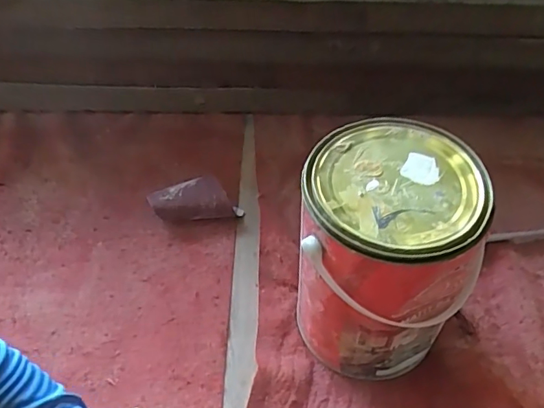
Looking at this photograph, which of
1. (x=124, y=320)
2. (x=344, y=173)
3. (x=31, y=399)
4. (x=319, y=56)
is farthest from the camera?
(x=319, y=56)

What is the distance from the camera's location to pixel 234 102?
2.919ft

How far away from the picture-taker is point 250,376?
57.7 centimetres

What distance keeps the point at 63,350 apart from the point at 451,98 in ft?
2.413

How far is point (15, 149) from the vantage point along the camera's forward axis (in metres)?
0.851

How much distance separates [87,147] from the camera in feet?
2.778

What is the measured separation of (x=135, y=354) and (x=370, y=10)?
0.583 m

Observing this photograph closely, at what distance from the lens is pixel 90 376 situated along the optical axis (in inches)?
22.93

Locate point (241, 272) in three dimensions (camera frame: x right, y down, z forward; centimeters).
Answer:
(-4.1, 9.4, 67.8)

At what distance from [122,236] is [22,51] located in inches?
13.54

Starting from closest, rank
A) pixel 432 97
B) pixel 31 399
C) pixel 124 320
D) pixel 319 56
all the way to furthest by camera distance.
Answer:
pixel 31 399, pixel 124 320, pixel 319 56, pixel 432 97

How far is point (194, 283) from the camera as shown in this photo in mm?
665

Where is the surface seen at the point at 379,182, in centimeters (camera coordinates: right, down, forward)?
(10.0, -1.9, 44.9)

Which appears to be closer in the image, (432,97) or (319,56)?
(319,56)

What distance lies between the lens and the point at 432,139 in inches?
18.98

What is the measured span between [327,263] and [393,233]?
2.77 inches

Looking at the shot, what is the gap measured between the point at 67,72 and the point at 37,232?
27.8 centimetres

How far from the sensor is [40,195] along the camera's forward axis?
2.526 feet

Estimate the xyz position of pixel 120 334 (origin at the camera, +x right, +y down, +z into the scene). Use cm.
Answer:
(-18.6, 16.1, 61.6)

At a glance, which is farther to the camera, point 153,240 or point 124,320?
point 153,240

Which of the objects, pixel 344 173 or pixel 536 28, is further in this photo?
pixel 536 28

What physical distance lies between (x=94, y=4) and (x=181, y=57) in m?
0.144

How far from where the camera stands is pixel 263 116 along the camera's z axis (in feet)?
2.962
